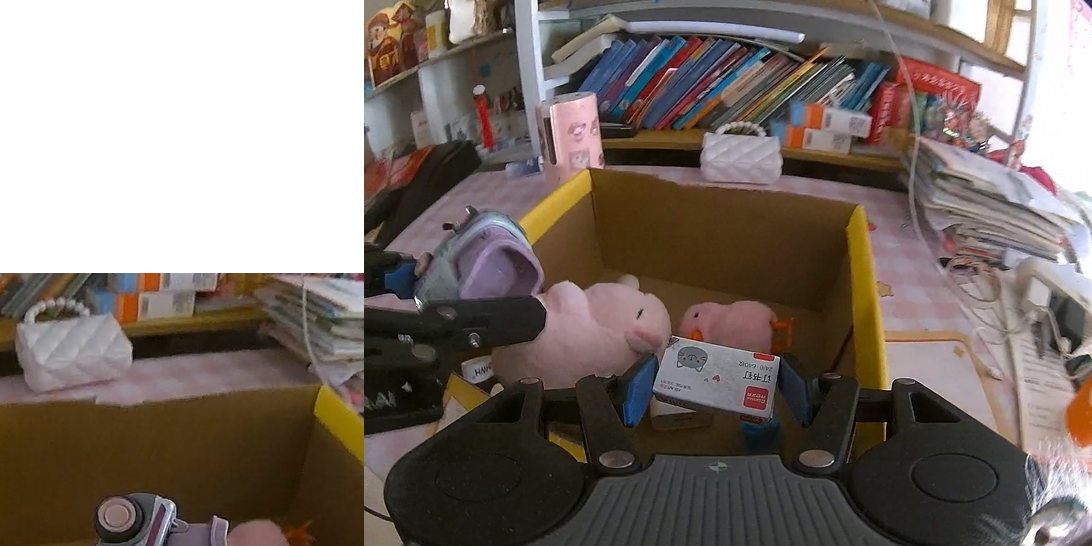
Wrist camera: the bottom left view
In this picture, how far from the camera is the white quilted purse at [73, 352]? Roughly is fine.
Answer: The depth of the white quilted purse at [73, 352] is 21 inches.
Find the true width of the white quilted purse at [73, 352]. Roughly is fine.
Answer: The width of the white quilted purse at [73, 352] is 5 inches.
